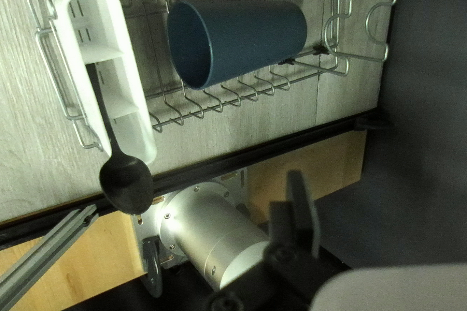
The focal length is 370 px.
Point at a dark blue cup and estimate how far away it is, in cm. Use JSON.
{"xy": [238, 39], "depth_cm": 37.5}
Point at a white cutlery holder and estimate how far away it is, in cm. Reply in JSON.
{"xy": [111, 77], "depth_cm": 34.7}
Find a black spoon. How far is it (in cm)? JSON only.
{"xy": [123, 179], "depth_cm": 30.1}
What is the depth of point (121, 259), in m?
0.521
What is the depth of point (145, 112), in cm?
34.4
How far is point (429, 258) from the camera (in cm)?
73.9
